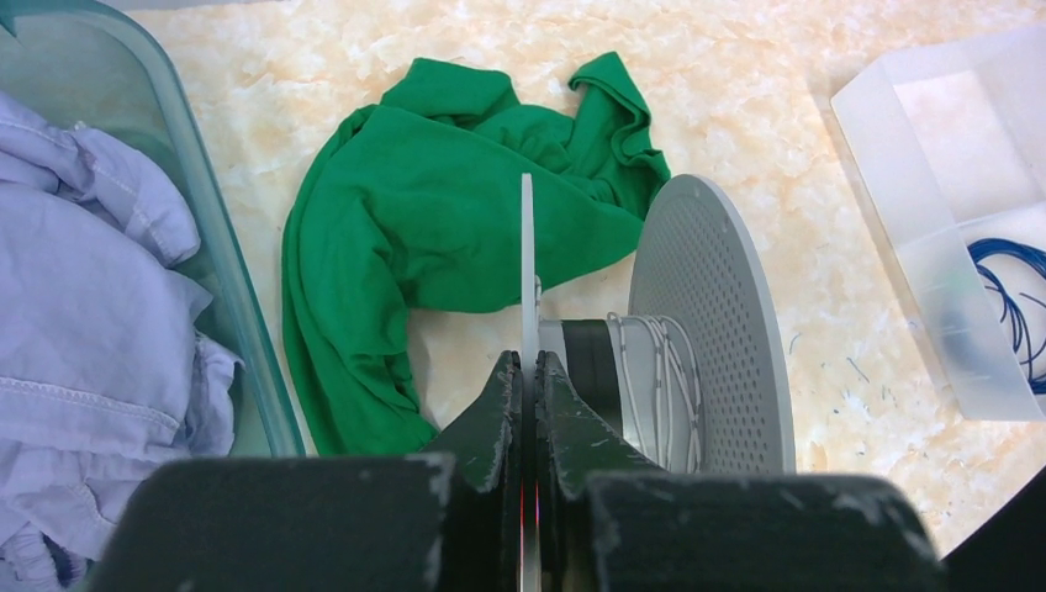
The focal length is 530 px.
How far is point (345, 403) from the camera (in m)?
0.32
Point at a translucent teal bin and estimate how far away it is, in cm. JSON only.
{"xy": [85, 67], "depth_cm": 31.9}
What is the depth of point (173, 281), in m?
0.31
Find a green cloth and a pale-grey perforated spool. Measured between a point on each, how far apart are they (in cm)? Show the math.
Green cloth: pixel (401, 234), depth ~ 32.5 cm
Pale-grey perforated spool: pixel (698, 280), depth ~ 18.2 cm
Difference across the image ~ 14.0 cm
Depth difference = 32.5 - 18.2 = 14.3 cm
Distance = sqrt(difference across the image**2 + depth difference**2) = sqrt(14.0**2 + 14.3**2) = 20.0 cm
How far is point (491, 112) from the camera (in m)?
0.39
